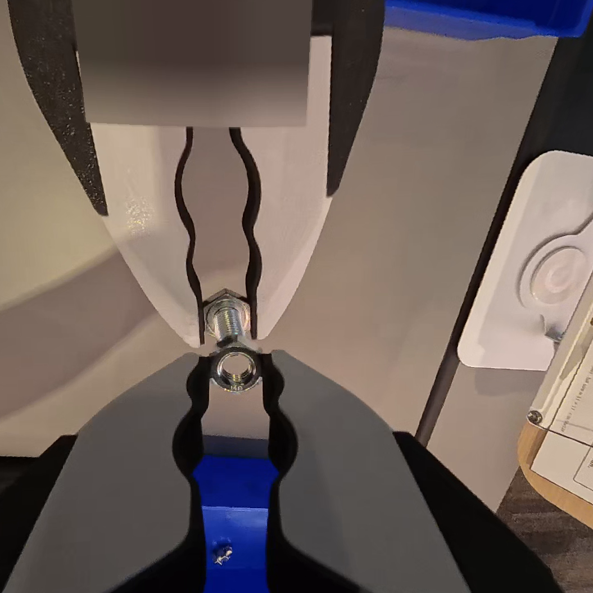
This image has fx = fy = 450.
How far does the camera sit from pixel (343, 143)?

147 millimeters

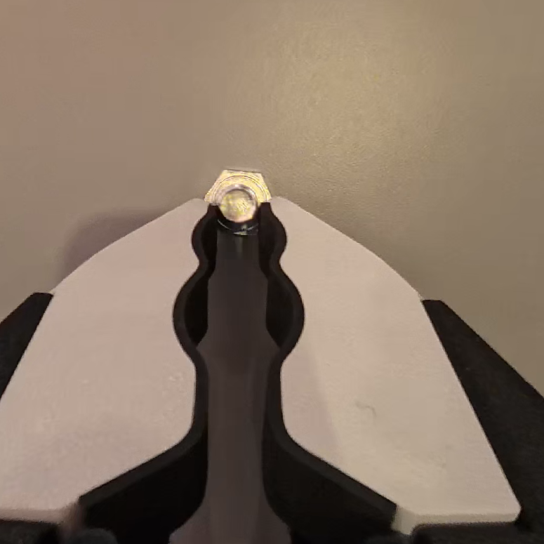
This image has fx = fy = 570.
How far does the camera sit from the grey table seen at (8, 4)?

143 millimeters

